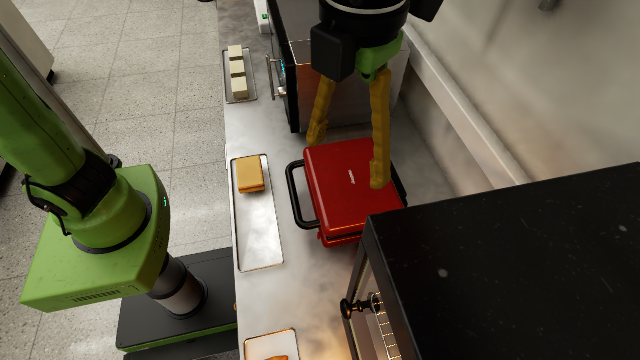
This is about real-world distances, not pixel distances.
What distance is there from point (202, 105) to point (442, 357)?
2646mm

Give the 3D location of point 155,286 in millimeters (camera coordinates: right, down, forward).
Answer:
(-585, 379, 1105)

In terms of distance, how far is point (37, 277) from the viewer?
759 mm

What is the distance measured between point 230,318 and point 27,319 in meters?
1.12

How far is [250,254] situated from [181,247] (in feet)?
3.84

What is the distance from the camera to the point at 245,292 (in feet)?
2.61

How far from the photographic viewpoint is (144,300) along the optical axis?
1415 mm

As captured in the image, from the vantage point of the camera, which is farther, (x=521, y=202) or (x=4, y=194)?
(x=4, y=194)

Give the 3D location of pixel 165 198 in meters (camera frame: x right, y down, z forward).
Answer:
(-0.481, 0.058, 0.967)

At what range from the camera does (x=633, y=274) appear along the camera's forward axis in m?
0.32

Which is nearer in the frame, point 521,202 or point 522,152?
point 521,202

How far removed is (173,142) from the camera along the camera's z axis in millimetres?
2319

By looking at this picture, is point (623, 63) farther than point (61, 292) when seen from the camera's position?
No

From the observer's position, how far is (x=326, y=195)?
0.83m

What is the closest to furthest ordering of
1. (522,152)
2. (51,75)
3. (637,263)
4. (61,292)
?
(637,263), (522,152), (61,292), (51,75)

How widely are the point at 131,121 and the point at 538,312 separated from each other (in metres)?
2.80

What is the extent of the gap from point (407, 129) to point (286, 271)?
67.5 centimetres

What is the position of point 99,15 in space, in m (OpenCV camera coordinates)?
(-2.436, -1.817, 3.433)

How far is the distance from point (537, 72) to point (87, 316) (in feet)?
6.93

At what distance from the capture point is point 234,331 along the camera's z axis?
142.7 cm

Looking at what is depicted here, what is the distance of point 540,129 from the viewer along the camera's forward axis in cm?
63.5

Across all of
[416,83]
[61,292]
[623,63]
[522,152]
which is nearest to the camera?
[623,63]

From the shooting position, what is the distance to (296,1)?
1.12 metres
